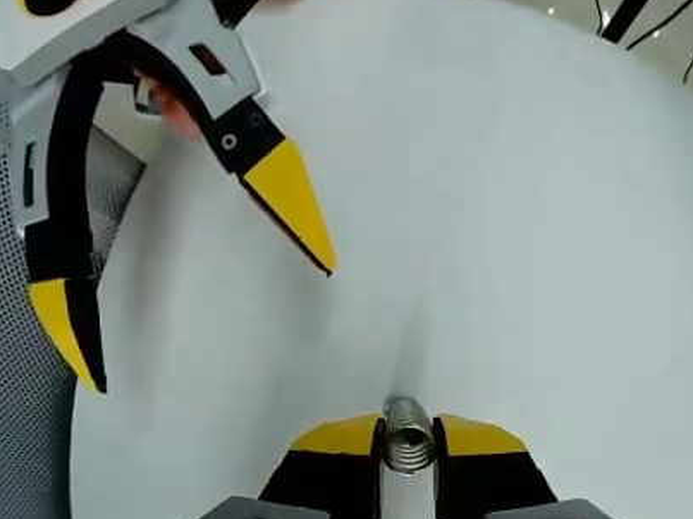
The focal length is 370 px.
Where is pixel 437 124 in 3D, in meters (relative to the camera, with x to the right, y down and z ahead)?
(0.056, -0.086, 0.215)

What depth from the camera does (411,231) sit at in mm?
192

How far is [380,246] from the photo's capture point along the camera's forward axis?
190 mm

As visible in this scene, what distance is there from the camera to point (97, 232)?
7.91 inches

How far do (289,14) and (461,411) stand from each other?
32.0 cm

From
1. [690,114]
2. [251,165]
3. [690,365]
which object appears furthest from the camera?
[690,114]

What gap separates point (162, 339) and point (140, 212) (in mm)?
83

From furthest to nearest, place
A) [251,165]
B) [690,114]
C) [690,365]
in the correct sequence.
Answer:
[690,114], [690,365], [251,165]

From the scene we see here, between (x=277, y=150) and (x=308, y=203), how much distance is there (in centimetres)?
2.3

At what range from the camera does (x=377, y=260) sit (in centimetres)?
18.8

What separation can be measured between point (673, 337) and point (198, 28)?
0.310 m

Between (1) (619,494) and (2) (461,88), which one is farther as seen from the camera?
(2) (461,88)

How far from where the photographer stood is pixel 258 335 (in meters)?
0.178

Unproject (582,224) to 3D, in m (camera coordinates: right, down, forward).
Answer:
(0.144, -0.022, 0.190)

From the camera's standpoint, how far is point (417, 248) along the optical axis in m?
0.189

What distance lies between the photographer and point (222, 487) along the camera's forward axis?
0.501 ft

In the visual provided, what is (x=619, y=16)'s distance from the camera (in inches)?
15.17

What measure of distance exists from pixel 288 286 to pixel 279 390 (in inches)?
2.09

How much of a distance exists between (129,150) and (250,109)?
16.1 cm

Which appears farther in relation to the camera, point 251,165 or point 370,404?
point 370,404

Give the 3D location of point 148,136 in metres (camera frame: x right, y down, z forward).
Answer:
(-0.145, -0.087, 0.225)

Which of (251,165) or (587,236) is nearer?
(251,165)

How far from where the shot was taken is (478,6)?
0.855 ft
